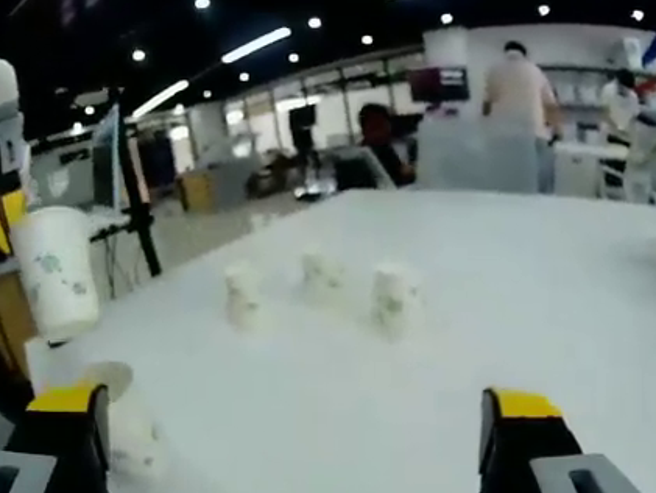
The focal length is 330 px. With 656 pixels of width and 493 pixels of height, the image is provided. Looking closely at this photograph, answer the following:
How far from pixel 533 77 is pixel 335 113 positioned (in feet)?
14.259

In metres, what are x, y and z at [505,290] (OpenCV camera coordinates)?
(0.260, 0.064, 0.430)

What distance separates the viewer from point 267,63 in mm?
5342

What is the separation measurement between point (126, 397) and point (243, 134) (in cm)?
585.8

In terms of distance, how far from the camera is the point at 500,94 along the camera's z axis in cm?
199.5

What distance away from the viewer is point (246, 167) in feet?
17.808

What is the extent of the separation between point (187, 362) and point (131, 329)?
0.163 metres

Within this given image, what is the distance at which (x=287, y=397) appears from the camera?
0.302 metres

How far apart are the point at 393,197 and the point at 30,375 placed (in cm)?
109.2

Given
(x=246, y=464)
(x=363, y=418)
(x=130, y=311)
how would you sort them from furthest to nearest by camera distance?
(x=130, y=311) > (x=363, y=418) > (x=246, y=464)

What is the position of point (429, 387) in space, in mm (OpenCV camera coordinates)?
(101, 135, 290)

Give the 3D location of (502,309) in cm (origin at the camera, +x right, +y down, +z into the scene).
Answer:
(23.2, 8.2, 38.9)

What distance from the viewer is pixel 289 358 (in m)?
0.364

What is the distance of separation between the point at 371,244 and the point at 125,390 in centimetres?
56.2

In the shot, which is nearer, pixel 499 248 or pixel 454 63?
pixel 499 248

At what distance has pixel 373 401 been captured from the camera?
284 millimetres

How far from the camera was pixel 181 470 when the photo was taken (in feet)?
0.701

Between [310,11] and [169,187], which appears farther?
[169,187]

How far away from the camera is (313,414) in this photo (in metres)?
0.277

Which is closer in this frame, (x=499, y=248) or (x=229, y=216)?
(x=499, y=248)

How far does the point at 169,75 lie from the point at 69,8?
5177 mm

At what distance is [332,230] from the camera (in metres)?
0.823

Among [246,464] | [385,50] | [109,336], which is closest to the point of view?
[246,464]
